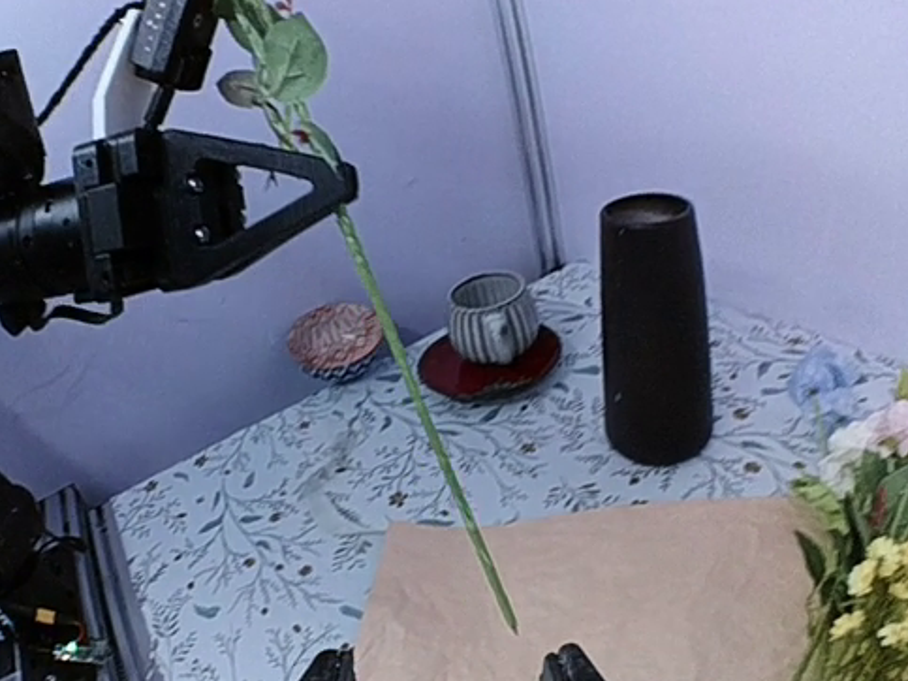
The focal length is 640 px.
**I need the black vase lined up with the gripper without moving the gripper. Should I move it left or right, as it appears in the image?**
Left

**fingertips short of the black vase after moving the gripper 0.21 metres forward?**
Yes

